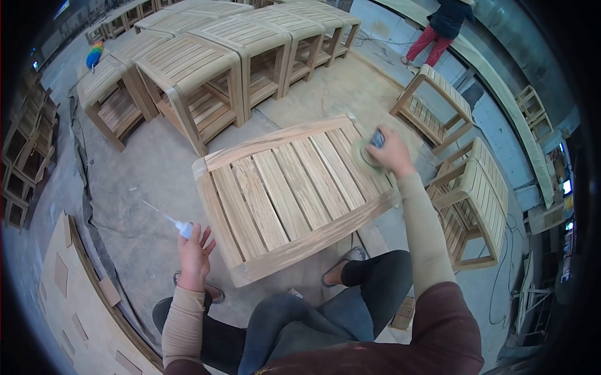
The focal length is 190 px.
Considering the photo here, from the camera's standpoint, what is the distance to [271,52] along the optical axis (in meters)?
1.08

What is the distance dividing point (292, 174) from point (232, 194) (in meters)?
0.14

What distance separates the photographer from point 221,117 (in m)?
0.83

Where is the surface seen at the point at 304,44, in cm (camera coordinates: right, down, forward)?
(7.8, -117.4, 122.9)

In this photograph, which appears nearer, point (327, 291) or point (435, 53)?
point (327, 291)

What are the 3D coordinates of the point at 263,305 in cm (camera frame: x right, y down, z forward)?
(-10.2, 38.8, 55.5)

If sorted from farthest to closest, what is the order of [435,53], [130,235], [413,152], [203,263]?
[435,53] > [413,152] > [130,235] > [203,263]

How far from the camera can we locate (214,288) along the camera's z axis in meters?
0.67

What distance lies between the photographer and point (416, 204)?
1.027 feet

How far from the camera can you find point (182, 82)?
0.50 metres

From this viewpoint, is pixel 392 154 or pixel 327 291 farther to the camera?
pixel 327 291

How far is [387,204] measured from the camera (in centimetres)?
45.6

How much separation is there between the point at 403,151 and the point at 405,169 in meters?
0.06

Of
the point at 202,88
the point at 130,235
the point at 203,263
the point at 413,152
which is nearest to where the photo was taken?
the point at 203,263

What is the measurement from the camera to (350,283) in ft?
1.90

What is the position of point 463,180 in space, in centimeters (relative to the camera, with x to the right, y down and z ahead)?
(75.7, -3.9, 61.4)

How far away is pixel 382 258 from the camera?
46.8 centimetres

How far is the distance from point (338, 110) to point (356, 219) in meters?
0.93

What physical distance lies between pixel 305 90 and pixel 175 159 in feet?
2.98

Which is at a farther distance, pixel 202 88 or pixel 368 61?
pixel 368 61

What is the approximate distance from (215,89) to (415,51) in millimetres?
2242

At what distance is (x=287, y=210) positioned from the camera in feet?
1.34

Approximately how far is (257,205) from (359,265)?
0.39m
